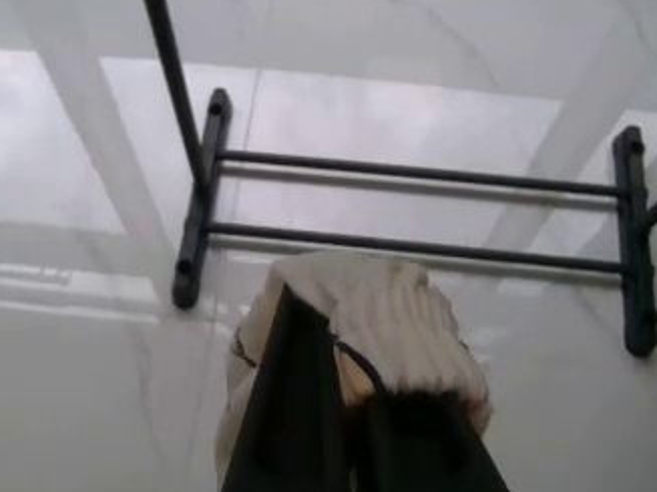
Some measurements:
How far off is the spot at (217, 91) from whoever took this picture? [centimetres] 116.6
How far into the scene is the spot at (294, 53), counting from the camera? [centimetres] 126.2
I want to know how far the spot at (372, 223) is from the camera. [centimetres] 111.5
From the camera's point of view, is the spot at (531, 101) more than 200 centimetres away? No
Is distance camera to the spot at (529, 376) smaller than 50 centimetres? No
